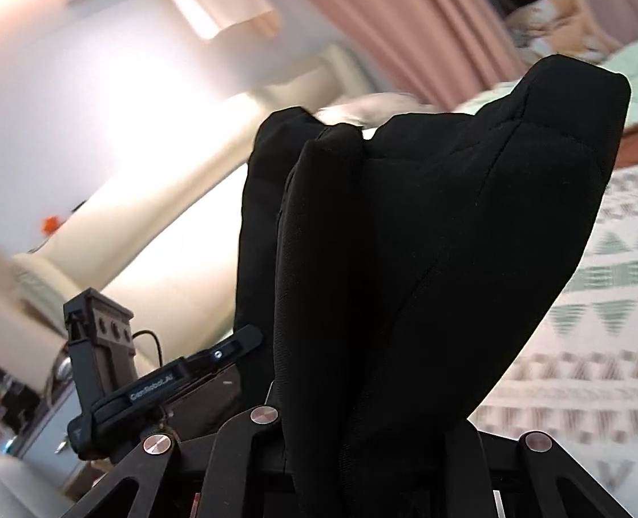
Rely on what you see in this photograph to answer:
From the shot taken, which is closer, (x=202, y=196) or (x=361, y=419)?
(x=361, y=419)

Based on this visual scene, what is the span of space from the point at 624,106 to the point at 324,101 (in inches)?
68.85

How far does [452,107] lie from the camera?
1560 mm

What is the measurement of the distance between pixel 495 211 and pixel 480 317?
0.024 meters

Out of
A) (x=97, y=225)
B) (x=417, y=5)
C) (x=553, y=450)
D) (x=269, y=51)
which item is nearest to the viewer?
(x=553, y=450)

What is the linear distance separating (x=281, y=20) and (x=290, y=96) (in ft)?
1.684

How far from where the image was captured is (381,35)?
1.490 meters

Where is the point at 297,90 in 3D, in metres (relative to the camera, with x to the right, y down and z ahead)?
(-0.114, -0.808, 1.550)

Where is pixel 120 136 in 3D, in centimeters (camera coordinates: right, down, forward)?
(-75.1, -45.3, 110.8)

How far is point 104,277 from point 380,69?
161.7 cm

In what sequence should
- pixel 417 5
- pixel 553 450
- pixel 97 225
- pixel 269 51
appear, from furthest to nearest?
pixel 269 51 > pixel 417 5 > pixel 97 225 > pixel 553 450

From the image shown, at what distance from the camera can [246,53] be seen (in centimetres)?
143.2

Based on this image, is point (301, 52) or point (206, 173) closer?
point (206, 173)

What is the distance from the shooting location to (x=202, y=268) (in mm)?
1042

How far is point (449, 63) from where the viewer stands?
1.384 metres

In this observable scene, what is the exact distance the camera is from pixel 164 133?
1215 millimetres

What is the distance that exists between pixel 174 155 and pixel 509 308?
3.917 feet

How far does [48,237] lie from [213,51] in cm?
103.7

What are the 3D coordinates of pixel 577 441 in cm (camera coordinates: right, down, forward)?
(30.7, 22.3, 29.5)

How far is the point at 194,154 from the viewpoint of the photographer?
1.107m

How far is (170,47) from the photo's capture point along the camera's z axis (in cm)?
120.5

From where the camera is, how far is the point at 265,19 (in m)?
1.451

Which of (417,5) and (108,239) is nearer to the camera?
(108,239)
